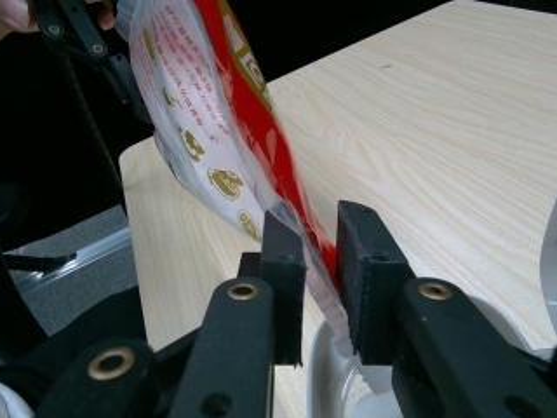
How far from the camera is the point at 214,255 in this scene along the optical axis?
0.340 meters

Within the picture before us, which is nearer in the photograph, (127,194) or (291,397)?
(291,397)

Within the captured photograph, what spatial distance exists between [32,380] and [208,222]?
21.8 cm

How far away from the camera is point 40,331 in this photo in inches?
20.22

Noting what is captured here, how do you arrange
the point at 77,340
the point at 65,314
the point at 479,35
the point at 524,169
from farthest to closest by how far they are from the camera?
1. the point at 65,314
2. the point at 479,35
3. the point at 77,340
4. the point at 524,169

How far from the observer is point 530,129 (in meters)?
0.343

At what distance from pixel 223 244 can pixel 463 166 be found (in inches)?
8.93

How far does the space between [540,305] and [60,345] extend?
43.2 centimetres

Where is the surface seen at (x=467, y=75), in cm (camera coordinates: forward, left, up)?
(43.6, -22.1, 15.6)

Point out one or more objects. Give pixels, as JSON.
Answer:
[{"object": "cup", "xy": [335, 385]}]

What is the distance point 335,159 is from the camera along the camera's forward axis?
1.284 feet

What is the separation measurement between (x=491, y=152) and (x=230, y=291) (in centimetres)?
33.9

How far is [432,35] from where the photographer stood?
1.757 feet

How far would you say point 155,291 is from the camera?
1.078 feet

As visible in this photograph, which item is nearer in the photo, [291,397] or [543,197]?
[291,397]

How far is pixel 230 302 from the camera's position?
6.8cm

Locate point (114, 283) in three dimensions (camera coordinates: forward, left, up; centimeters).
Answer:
(124.4, 53.8, -24.2)

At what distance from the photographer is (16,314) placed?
0.474 meters
